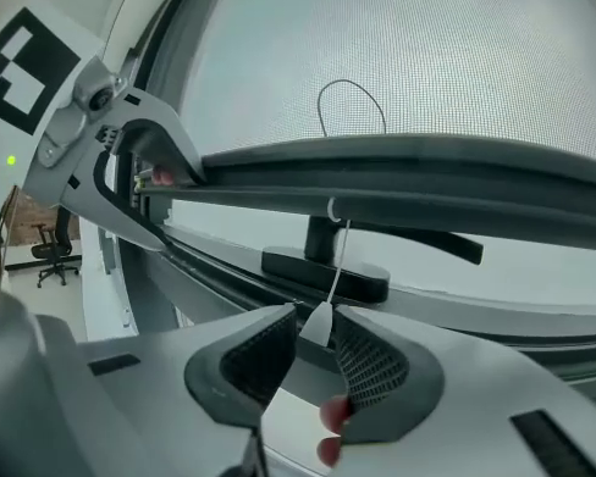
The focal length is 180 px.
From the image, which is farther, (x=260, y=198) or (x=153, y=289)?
(x=153, y=289)

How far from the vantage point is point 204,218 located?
30.1 centimetres

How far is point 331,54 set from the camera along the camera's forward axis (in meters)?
0.145

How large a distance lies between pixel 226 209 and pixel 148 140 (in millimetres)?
146

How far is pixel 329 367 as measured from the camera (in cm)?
11.7

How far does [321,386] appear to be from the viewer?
129mm

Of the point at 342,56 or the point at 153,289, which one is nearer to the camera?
the point at 342,56

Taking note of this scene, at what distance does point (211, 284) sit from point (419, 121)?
249mm

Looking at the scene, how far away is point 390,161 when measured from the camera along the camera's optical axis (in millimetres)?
80

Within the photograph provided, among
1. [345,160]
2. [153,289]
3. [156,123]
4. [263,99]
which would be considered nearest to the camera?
[345,160]

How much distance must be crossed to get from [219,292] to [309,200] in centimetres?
13.0

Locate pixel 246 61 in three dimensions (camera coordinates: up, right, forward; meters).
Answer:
(0.275, -0.089, 0.210)

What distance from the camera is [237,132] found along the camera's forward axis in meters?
0.233

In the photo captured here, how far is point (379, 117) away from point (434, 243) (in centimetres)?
12.3

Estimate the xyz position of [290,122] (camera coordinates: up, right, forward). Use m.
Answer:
(0.132, -0.011, 0.186)

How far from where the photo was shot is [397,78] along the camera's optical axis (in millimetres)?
119

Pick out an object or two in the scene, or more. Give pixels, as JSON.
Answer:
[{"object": "dark window handle", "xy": [324, 256]}, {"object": "bar", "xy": [446, 177]}]

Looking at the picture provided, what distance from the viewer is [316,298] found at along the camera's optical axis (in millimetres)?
138
